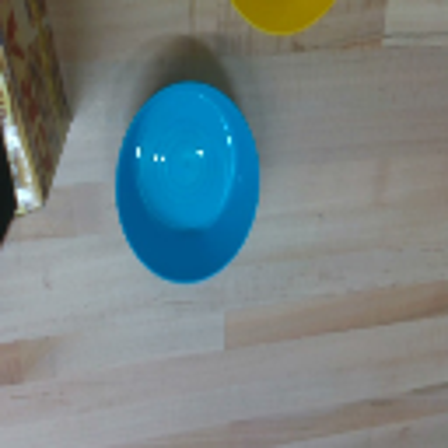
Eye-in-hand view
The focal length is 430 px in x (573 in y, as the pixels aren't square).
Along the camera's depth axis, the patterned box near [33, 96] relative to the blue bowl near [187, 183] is closer.
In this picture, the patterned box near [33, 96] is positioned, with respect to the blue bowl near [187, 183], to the left.
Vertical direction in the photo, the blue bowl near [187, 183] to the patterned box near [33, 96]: up.
